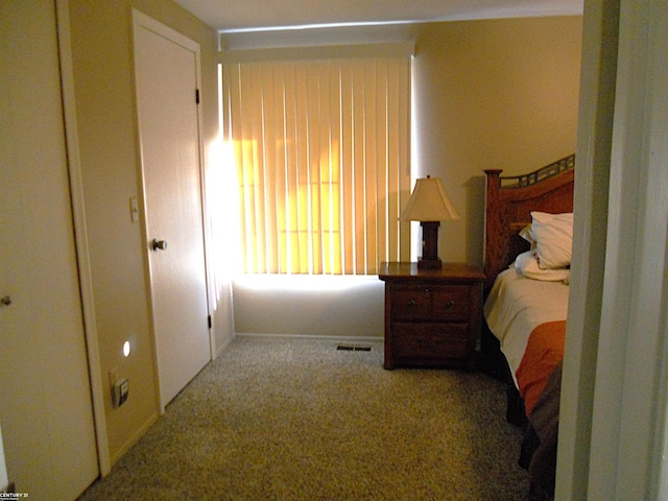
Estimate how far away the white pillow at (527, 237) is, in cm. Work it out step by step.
Endpoints: (525, 225), (531, 250)
Real size ~ 17.1 cm
Size in pixels = sqrt((531 - 525)**2 + (250 - 225)**2) = 26 px
Focal length ~ 470 px
Depth = focal length * real size / size in pixels = 470 * 17.1 / 26 = 309.1 cm
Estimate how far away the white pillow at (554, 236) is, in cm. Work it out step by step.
Endpoints: (551, 213), (551, 269)
Real size ~ 33.4 cm
Size in pixels = 269 - 213 = 56 px
Depth = focal length * real size / size in pixels = 470 * 33.4 / 56 = 280.3 cm
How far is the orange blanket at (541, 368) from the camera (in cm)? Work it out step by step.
Endpoints: (564, 320), (528, 417)
Real size ~ 42.0 cm
Size in pixels = sqrt((564 - 528)**2 + (417 - 320)**2) = 103 px
Depth = focal length * real size / size in pixels = 470 * 42.0 / 103 = 191.7 cm
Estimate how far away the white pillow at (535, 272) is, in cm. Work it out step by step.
Endpoints: (516, 257), (568, 284)
Real size ~ 34.9 cm
Size in pixels = sqrt((568 - 516)**2 + (284 - 257)**2) = 59 px
Depth = focal length * real size / size in pixels = 470 * 34.9 / 59 = 278.0 cm
